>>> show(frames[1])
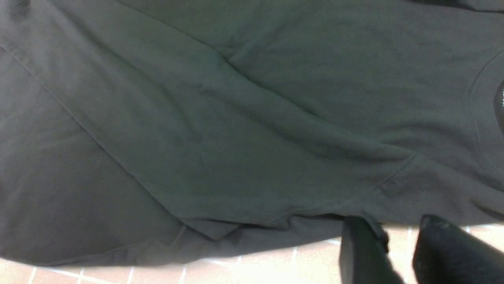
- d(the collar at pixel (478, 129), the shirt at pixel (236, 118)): 0.23 meters
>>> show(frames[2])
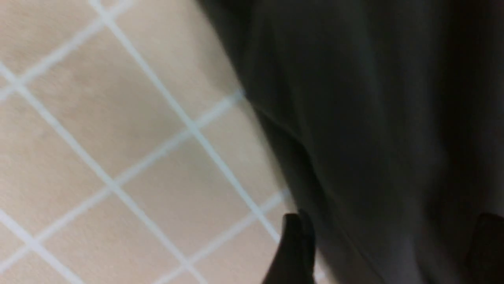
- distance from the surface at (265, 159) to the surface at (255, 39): 0.05 meters
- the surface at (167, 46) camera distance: 0.14 meters
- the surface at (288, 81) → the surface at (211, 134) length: 0.04 meters
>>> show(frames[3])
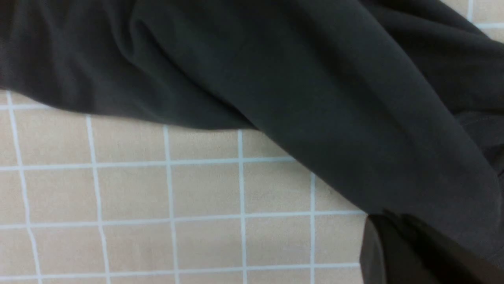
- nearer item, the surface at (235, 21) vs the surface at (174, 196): The surface at (235, 21)
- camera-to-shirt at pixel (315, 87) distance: 0.20 meters
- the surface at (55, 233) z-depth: 0.24 meters
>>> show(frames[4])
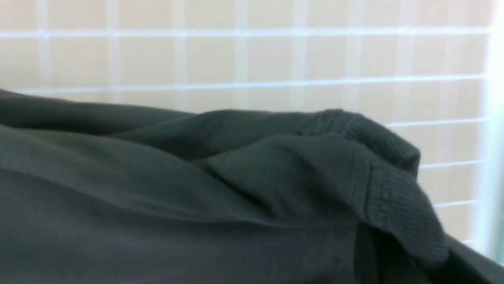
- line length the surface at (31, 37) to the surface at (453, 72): 0.34 meters
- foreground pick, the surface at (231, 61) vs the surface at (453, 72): The surface at (231, 61)
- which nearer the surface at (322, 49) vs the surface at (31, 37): The surface at (31, 37)
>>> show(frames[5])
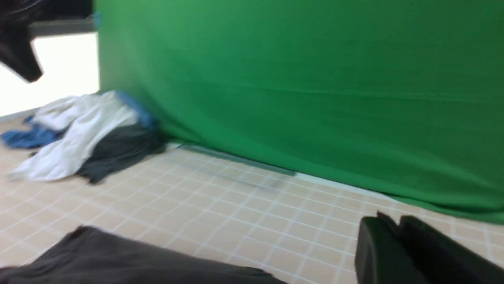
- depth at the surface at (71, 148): 0.72 meters
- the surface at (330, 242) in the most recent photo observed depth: 0.54 meters
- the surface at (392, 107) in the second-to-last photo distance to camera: 0.31 meters
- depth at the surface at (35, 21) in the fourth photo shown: 0.25 meters
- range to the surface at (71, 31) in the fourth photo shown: 0.25 meters
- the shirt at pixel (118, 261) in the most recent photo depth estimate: 0.47 meters
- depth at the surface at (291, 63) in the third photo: 0.20 meters
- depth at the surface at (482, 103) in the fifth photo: 0.56 meters
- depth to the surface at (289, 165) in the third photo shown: 0.23 meters
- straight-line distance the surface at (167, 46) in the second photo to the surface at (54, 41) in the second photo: 0.04 meters
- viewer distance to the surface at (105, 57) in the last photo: 0.92 meters
